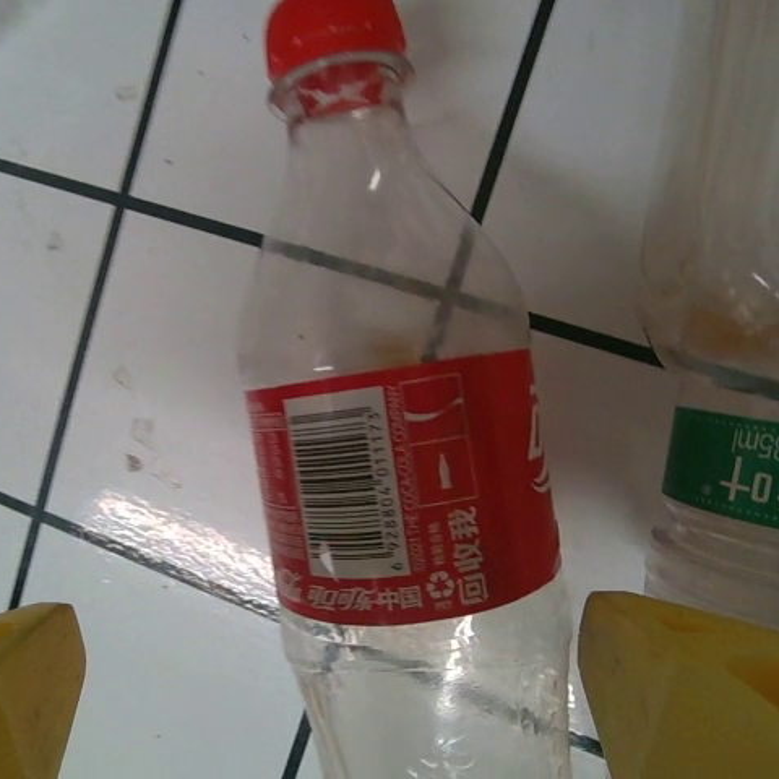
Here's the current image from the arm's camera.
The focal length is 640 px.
1. From the camera's view, to catch the red-label bottle at pixel (401, 487) before it topples sideways into the green-label bottle at pixel (750, 469), put the support on its right or left side? Answer in JSON.
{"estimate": "right"}
2. If the red-label bottle at pixel (401, 487) were moved halfway toward the green-label bottle at pixel (750, 469), would it then be left of the green-label bottle at pixel (750, 469) in the camera's view? Answer in JSON.
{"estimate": "yes"}
